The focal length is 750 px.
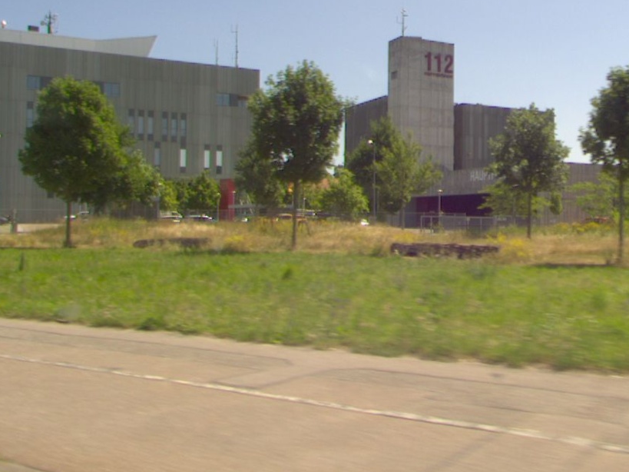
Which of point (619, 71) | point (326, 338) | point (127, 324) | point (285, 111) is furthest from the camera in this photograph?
point (285, 111)

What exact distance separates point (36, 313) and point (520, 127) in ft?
94.2

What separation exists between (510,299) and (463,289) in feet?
2.88

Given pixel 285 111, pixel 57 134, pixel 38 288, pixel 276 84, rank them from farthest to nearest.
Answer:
pixel 57 134, pixel 276 84, pixel 285 111, pixel 38 288

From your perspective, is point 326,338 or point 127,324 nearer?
point 326,338

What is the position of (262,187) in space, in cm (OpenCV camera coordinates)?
(-375, -360, 5865)

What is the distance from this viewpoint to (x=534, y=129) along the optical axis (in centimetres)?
3622

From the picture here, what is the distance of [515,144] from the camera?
121ft

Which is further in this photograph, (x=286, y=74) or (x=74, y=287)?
(x=286, y=74)

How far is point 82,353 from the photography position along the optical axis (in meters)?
8.22

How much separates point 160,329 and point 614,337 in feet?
17.7

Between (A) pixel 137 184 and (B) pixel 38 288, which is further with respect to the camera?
(A) pixel 137 184

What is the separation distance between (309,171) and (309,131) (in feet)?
4.78

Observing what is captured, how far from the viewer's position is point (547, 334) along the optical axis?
277 inches

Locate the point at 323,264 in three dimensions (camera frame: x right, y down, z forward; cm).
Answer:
(31, 75, 2091)

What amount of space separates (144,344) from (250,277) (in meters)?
6.94

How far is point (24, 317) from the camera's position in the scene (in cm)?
1124

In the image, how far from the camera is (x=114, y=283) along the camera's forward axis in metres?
15.4

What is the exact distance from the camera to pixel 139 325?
32.6ft

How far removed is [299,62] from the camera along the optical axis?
26.8 meters

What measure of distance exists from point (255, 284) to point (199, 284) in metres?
1.03

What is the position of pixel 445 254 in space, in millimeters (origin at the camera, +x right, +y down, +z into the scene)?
(4218, 580, 23921)

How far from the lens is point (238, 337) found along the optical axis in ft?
28.8
